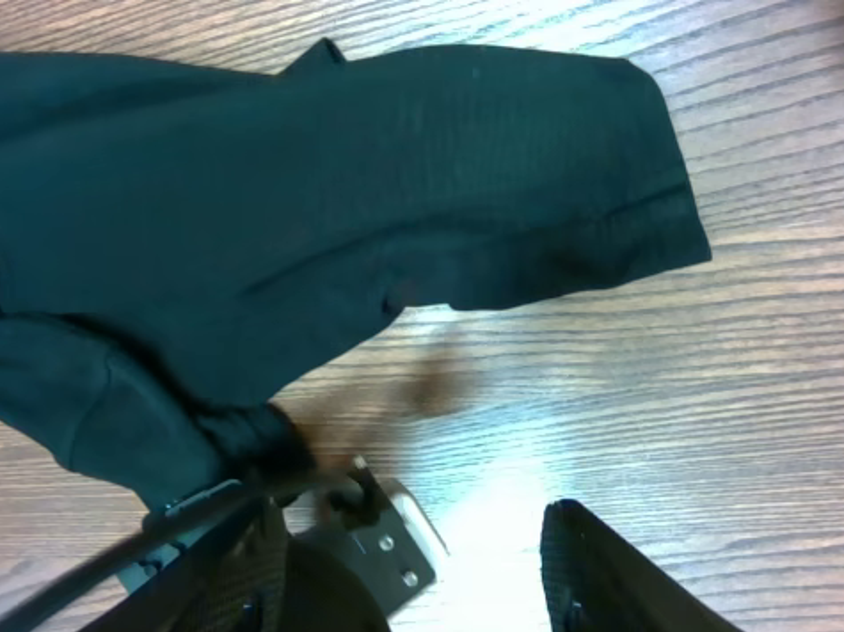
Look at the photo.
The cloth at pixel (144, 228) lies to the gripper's left.
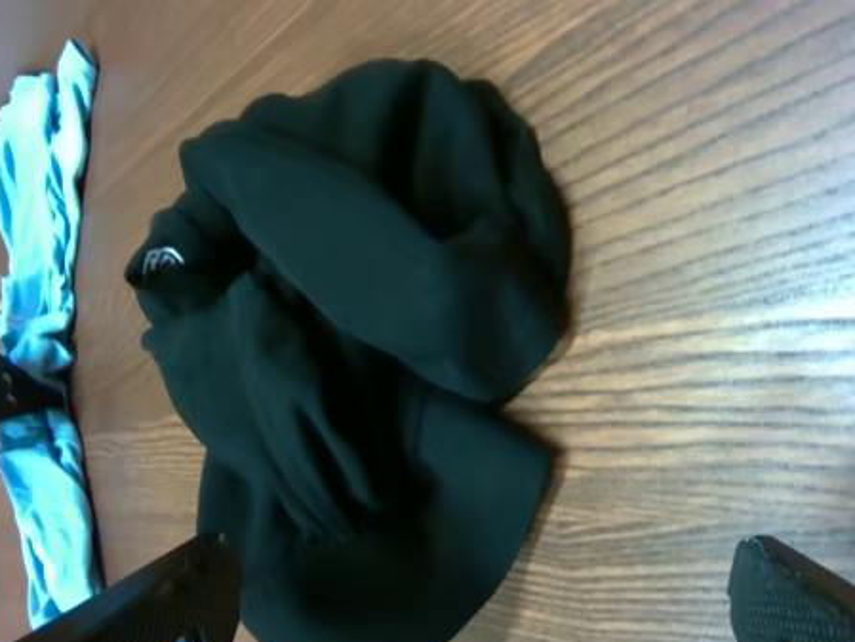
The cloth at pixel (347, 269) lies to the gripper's left.
